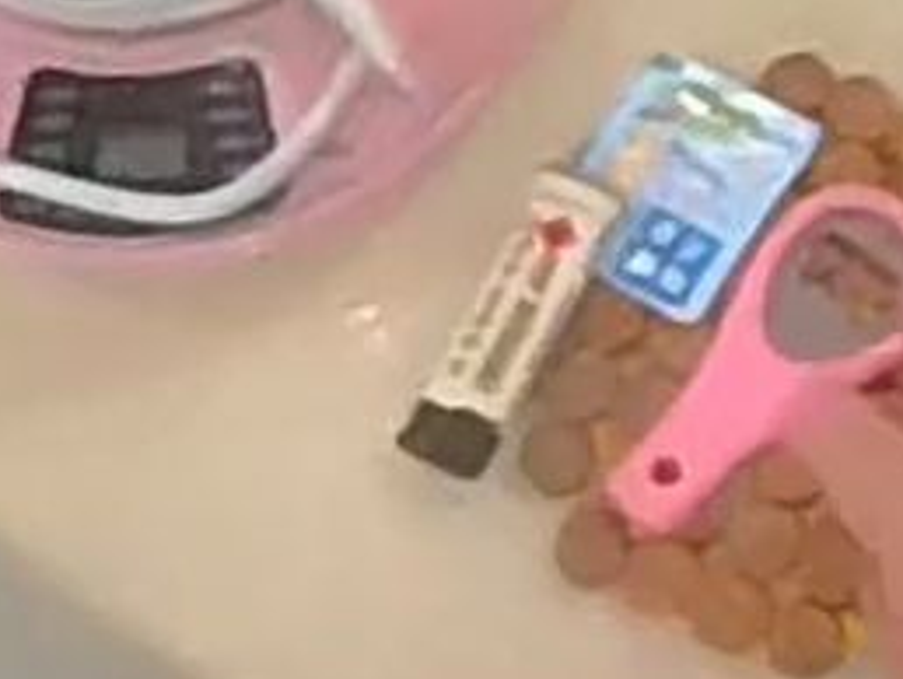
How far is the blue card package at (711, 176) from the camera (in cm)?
61.1
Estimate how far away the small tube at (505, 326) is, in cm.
60.1
